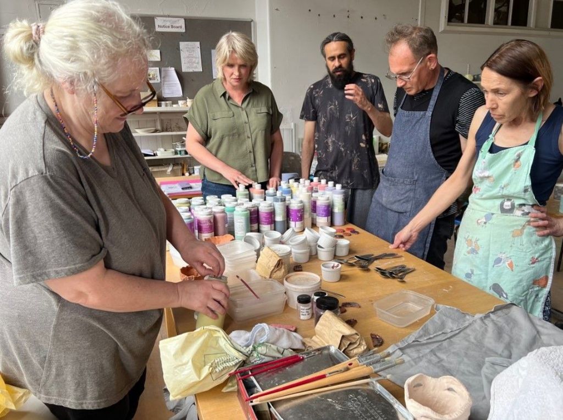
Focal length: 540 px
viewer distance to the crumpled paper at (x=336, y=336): 126 cm
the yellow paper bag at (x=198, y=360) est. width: 17 cm
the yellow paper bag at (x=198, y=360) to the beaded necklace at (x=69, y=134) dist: 56 cm
